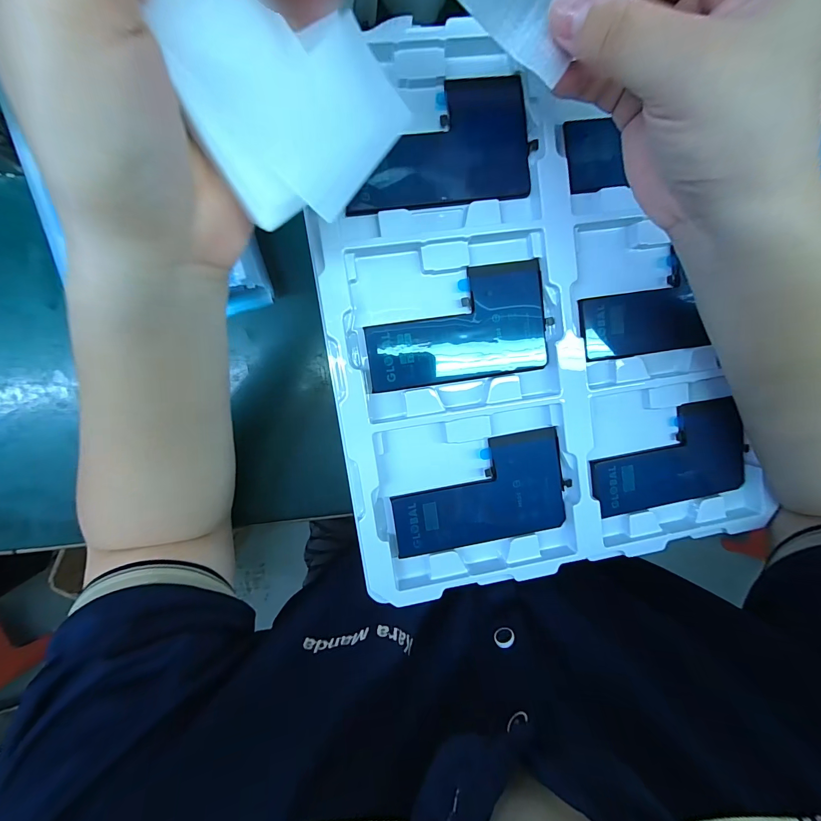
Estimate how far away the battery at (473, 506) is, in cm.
23.0
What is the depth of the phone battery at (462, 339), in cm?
22.0
